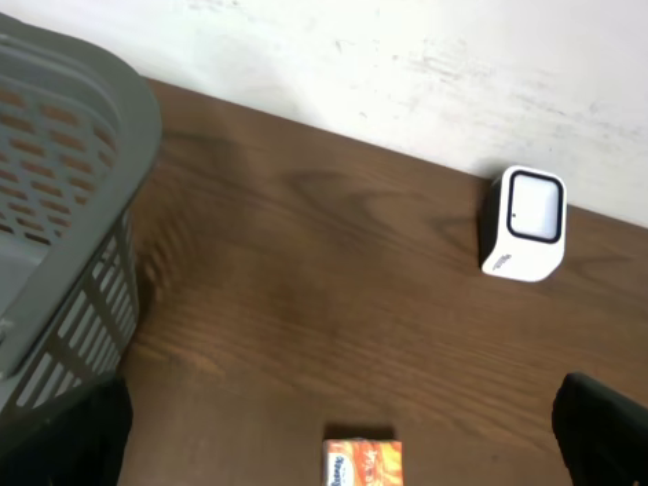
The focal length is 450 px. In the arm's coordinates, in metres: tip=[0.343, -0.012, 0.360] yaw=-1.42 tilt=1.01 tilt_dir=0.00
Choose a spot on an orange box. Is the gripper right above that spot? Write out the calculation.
Orange box: pixel (365, 463)
Where the gripper would land: (242, 477)
Offset right in the picture ≈ 0.107 m
Offset up in the picture ≈ 0.012 m
Picture right, in the arm's axes = (cos(yaw), sin(yaw)) = (cos(-1.42), sin(-1.42)) = (0.150, -0.989)
Picture up, in the arm's axes = (-sin(yaw), cos(yaw)) = (0.989, 0.150)
Move = offset right × picture right + offset up × picture up = 0.107 × (0.150, -0.989) + 0.012 × (0.989, 0.150) = (0.028, -0.104) m
Goal = tip + move = (0.343, -0.012) + (0.028, -0.104) = (0.371, -0.116) m
Distance to move = √(0.028² + (-0.104)²) = 0.108 m
Lined up (within 0.02 m)? 0.108 ≥ 0.02, so no
